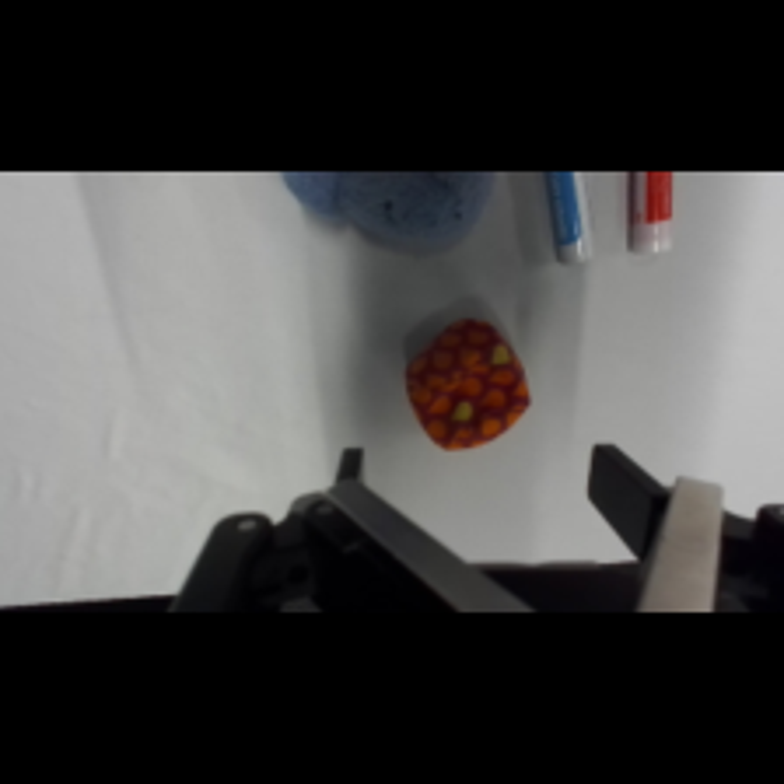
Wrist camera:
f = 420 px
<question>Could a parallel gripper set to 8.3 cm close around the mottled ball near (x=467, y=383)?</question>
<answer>Yes.</answer>
